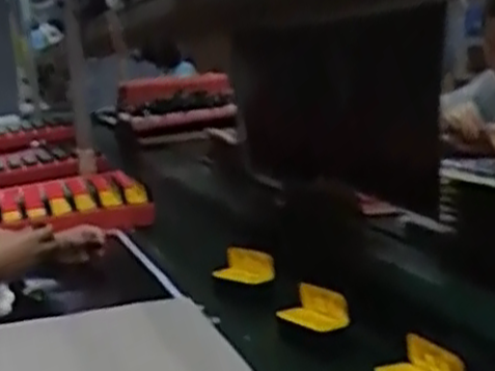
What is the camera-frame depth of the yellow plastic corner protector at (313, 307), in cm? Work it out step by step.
Opposite edges: (276, 314), (349, 321)
True size across the line of sight: about 8.6 cm
Size in pixels = sqrt((349 - 276)^2 + (321 - 314)^2) = 73 px
Focal length: about 810 px
Depth = focal length * true size / size in pixels = 810 * 8.6 / 73 = 95.4 cm
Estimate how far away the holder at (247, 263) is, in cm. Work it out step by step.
Opposite edges: (215, 270), (271, 281)
True size across the line of sight: about 7.9 cm
Size in pixels = sqrt((271 - 215)^2 + (281 - 270)^2) = 57 px
Depth = focal length * true size / size in pixels = 810 * 7.9 / 57 = 112.3 cm
